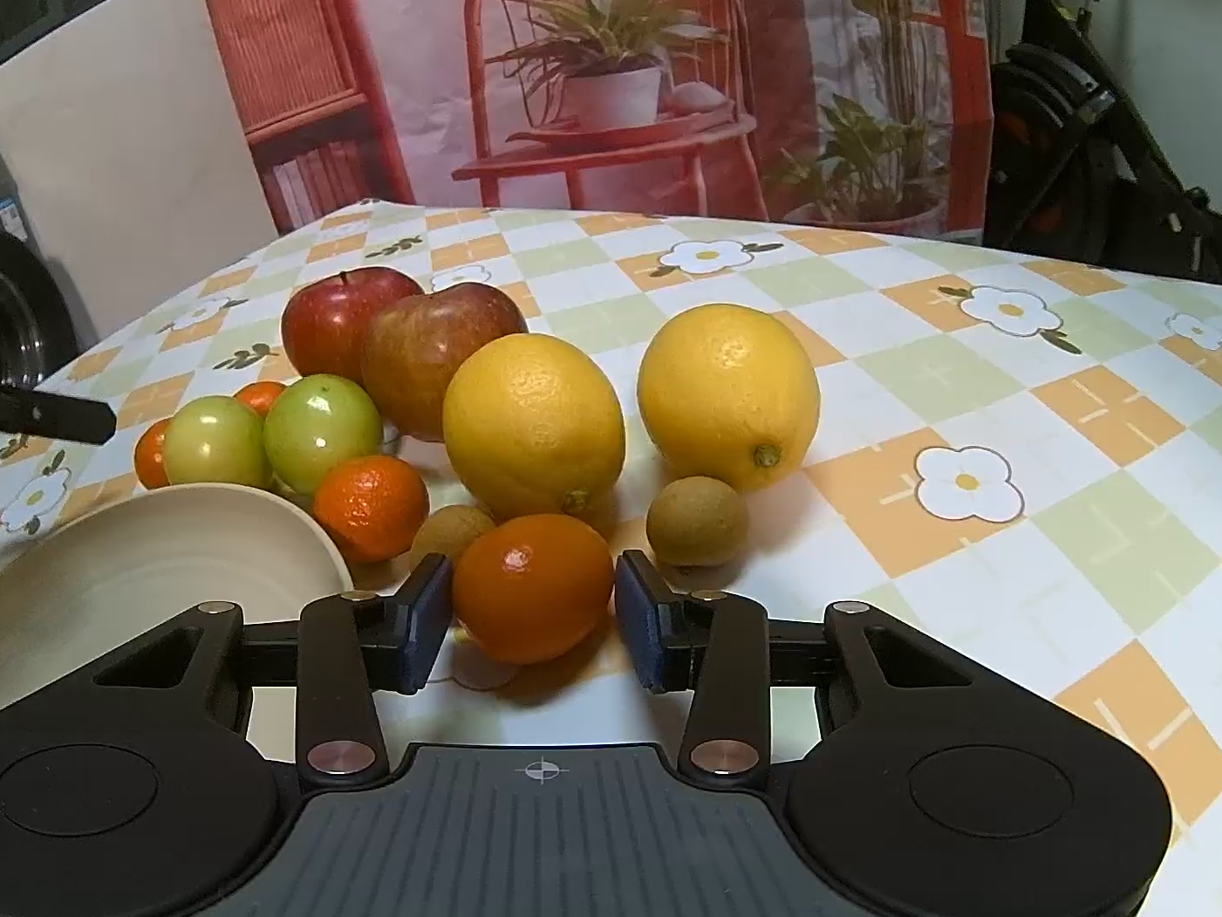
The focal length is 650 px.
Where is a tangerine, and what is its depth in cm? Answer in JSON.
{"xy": [532, 585], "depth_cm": 14.7}
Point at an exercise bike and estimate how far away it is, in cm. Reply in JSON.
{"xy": [1051, 199], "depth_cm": 87.1}
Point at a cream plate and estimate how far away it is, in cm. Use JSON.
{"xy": [120, 569], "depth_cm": 21.1}
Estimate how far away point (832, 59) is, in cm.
84.0
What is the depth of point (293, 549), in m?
0.19
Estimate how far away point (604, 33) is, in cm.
80.2
